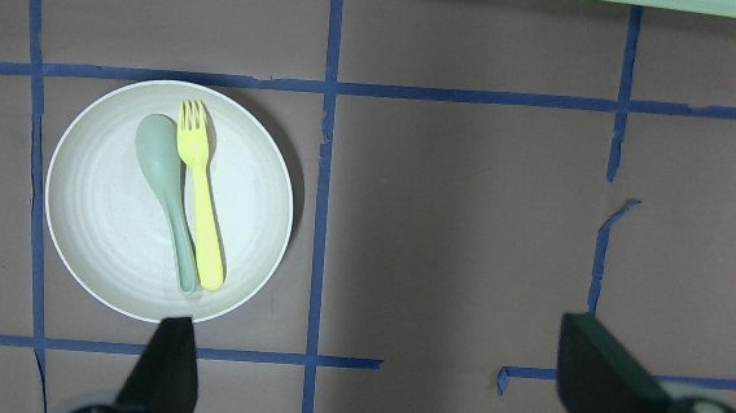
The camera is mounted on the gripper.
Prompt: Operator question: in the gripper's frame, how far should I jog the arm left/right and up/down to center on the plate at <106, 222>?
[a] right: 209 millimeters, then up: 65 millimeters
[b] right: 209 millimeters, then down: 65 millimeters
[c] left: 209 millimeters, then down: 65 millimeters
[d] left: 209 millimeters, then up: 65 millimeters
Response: [c] left: 209 millimeters, then down: 65 millimeters

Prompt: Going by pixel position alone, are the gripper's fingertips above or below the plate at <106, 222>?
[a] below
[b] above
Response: [a] below

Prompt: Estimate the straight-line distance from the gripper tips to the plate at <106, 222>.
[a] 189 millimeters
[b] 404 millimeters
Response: [b] 404 millimeters

